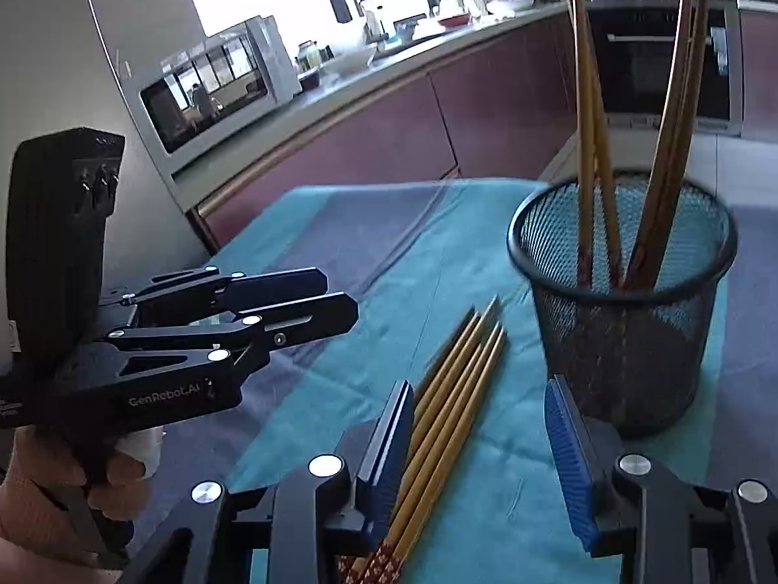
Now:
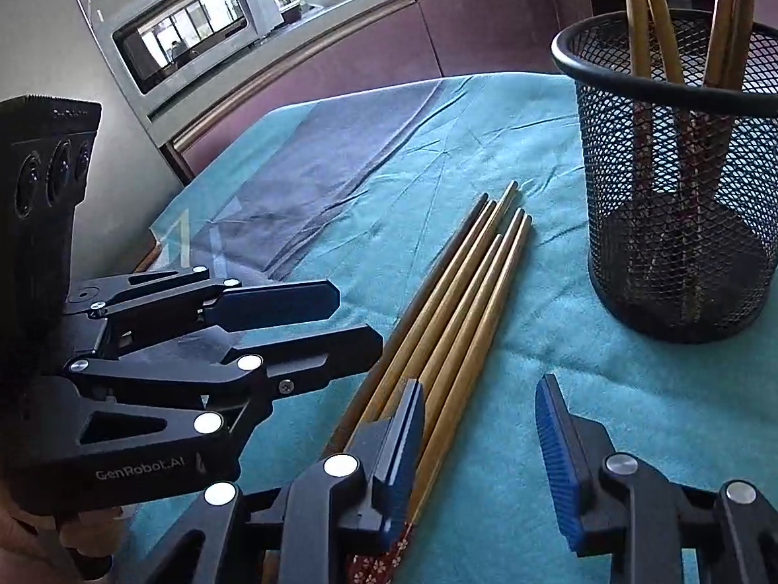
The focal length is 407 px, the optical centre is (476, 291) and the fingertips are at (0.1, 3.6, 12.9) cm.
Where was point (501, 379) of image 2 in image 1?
[473, 463]
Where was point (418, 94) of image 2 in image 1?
[424, 195]
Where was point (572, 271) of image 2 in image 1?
[534, 379]
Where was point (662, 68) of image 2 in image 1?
[602, 219]
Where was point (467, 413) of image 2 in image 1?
[446, 488]
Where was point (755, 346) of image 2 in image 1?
[677, 443]
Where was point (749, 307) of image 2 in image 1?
[673, 411]
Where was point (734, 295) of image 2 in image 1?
[660, 402]
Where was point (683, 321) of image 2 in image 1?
[614, 423]
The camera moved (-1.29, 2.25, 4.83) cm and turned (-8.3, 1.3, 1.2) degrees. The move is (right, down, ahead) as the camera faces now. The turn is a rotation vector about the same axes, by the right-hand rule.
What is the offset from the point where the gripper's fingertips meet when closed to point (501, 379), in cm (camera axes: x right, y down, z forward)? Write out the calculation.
In image 1: (473, 463)
Lens distortion: small
Corrected for the turn = (473, 463) rotated by (8.3, -1.3, -1.2) degrees = (467, 397)
Parallax in x = 467 - 501 = -34 px
Pixels from centre = 467 - 476 = -9 px
Depth = (focal length * move right - pixels from centre * move ahead) / parallax = (407 * (-1.29) - (-9) * 4.83) / (-34) = (-525.03 - (-43.47)) / (-34) = -481.56 / (-34) = 14.2 cm
Right of the camera = (x - centre x) * depth / focal length = (501 - 476) * 14.2 / 407 = 0.9 cm
Down from the camera = (y - centre y) * depth / focal length = (379 - 291) * 14.2 / 407 = 3.1 cm
From the fingertips = (right, down, depth) - fingertips = (0.9, 3.1, 14.2) - (0.1, 3.6, 12.9) = (0.8, -0.5, 1.3) cm
Between the fingers? maybe
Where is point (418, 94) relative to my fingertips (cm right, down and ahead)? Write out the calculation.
In image 1: (424, 195)
Lens distortion: too large to triangulate
Estimated depth ≈ 30.1 cm
Right of the camera ≈ -4.7 cm
Down from the camera ≈ -16.0 cm
From the fingertips = (right, down, depth) - fingertips = (-4.7, -16.0, 30.1) - (0.1, 3.6, 12.9) = (-4.8, -19.6, 17.2) cm
Between the fingers? no
